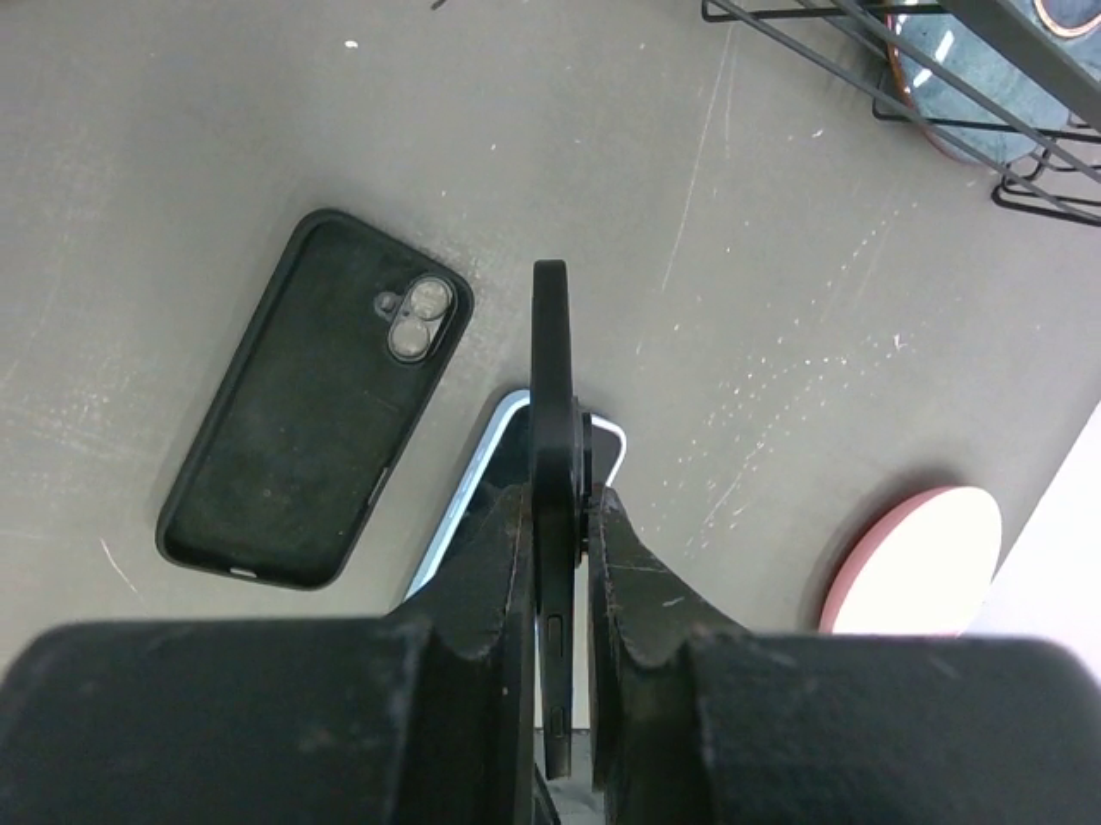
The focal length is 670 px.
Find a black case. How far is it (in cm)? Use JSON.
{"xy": [315, 411], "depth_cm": 27.4}
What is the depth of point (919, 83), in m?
0.335
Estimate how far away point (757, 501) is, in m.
0.432
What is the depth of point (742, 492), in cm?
42.1
